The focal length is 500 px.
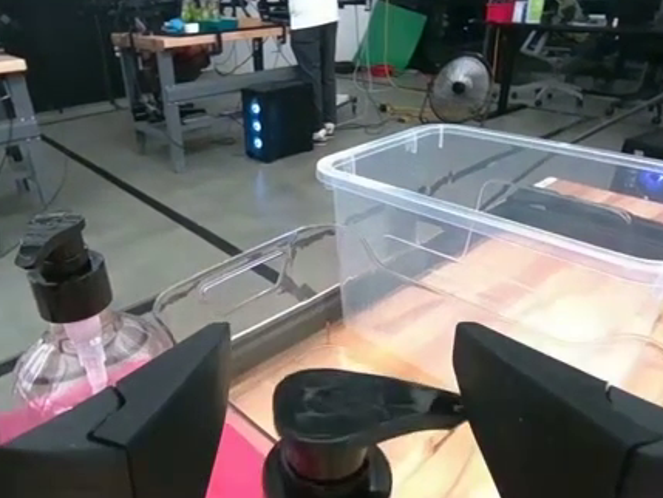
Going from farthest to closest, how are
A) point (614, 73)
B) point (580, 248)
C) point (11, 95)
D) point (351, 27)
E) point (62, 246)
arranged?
point (351, 27) > point (614, 73) > point (11, 95) > point (580, 248) > point (62, 246)

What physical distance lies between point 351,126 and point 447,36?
200.4 centimetres

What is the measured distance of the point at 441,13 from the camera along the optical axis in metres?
5.407

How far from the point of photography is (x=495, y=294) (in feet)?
1.041

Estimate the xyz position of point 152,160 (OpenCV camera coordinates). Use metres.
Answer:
(-1.361, -0.673, 3.724)

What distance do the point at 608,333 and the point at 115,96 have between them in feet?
18.276

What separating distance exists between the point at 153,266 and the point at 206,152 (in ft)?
5.681

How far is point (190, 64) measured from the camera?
134.57 inches

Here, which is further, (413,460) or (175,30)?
(175,30)

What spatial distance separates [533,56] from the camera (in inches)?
175.45

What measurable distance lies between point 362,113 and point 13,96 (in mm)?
2854

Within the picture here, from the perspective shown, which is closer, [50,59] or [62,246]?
[62,246]

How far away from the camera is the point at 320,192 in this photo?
312.4 cm

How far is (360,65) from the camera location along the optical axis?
18.950ft

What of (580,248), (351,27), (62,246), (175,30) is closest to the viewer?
(62,246)

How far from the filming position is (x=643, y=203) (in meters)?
0.386

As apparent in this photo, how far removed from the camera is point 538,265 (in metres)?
0.288

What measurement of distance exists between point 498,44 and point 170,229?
120.20 inches

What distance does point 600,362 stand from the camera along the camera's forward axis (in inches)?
11.48

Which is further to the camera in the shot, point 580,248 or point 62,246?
point 580,248

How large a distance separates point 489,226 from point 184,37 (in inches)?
130.45

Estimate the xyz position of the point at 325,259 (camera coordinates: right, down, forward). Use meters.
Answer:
(-0.034, 0.048, 2.363)

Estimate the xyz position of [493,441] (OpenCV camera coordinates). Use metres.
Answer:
(0.029, 0.034, 0.090)
